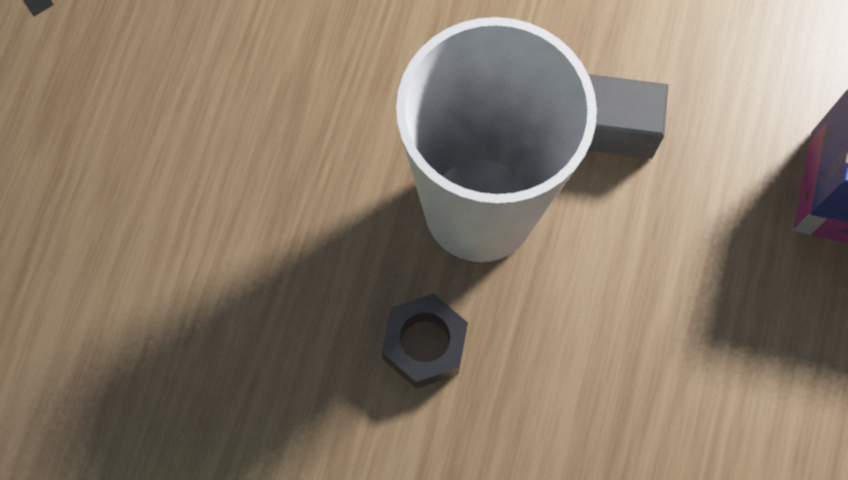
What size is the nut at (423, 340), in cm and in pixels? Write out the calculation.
Real span ≈ 3.8 cm
Opposite edges: (415, 387), (433, 293)
Span in pixels = sqrt((433 - 415)^2 + (387 - 293)^2) = 96 px
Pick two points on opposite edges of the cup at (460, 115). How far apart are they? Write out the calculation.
Real span ≈ 6.7 cm
Opposite edges: (403, 75), (562, 186)
Span in pixels = sqrt((562 - 403)^2 + (186 - 75)^2) = 194 px
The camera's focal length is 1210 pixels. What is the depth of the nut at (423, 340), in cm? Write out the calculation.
Distance from the camera = focal length * real span / span in pixels = 1210 * 3.8 / 96 = 47.9 cm
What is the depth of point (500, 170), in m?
0.521
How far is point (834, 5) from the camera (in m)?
0.549
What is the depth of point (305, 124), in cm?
53.1
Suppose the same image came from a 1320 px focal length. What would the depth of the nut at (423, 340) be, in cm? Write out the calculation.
Distance from the camera = focal length * real span / span in pixels = 1320 * 3.8 / 96 = 52.2 cm
